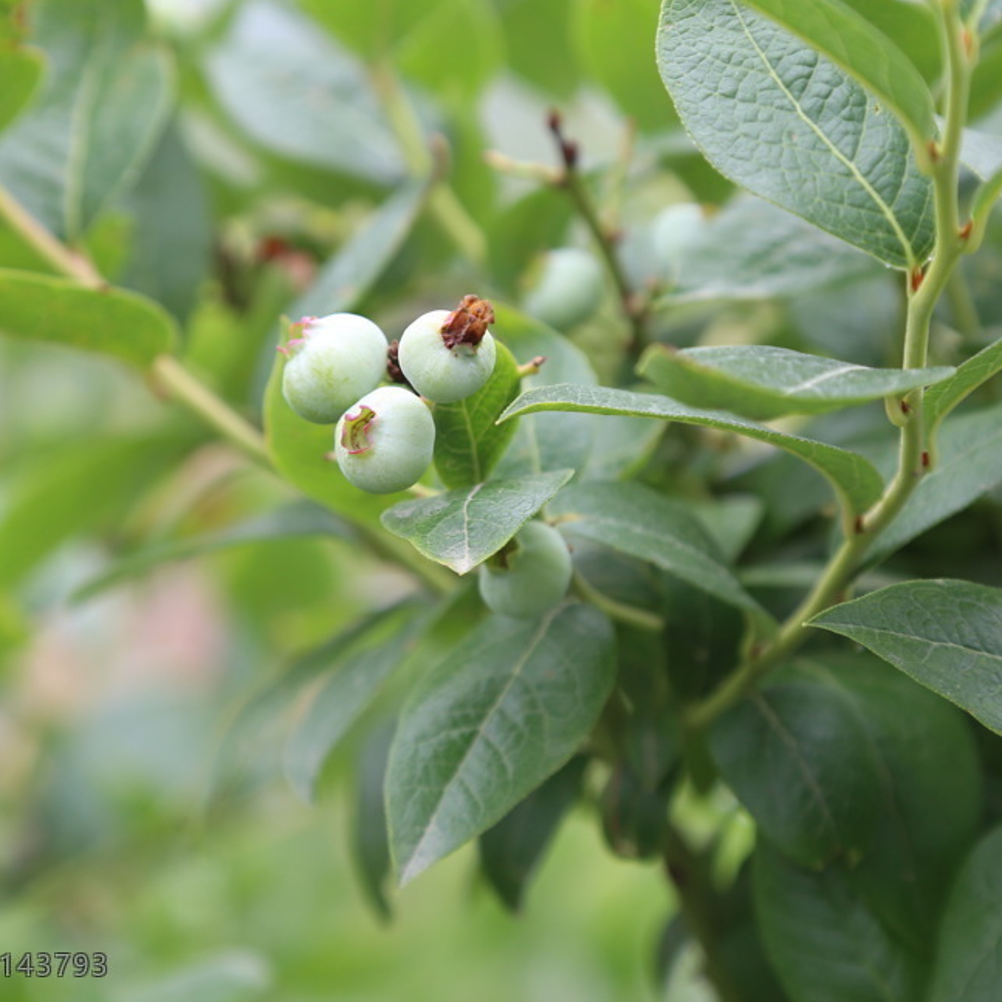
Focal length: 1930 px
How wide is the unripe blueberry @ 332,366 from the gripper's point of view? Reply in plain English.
Roughly 10 mm.
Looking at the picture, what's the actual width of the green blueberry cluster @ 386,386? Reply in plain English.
21 mm wide.
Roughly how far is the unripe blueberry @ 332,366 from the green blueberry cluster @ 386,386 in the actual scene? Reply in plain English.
About 7 mm.
